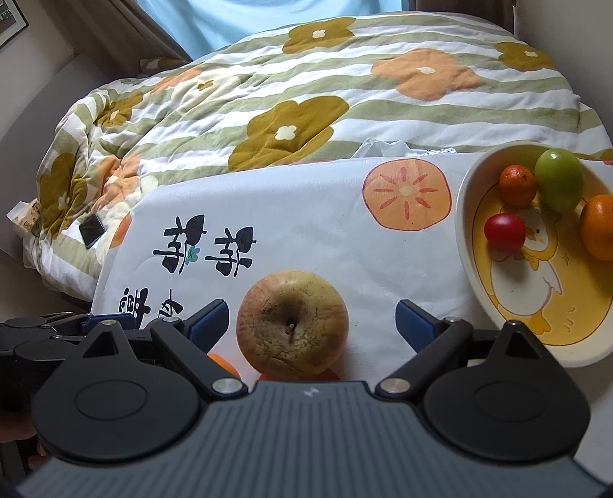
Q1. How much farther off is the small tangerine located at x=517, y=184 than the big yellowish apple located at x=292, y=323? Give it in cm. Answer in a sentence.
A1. That's about 2.6 centimeters.

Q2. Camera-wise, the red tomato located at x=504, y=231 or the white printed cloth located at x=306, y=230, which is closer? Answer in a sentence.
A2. The red tomato is nearer the lens.

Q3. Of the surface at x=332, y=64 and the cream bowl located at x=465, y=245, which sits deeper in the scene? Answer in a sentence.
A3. The surface at x=332, y=64 lies farther out.

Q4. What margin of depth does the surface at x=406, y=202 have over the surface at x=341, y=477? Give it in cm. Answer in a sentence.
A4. My estimate is 21.0 centimeters.

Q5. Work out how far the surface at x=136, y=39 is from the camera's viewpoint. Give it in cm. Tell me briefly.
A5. About 106.3 centimeters from the camera.

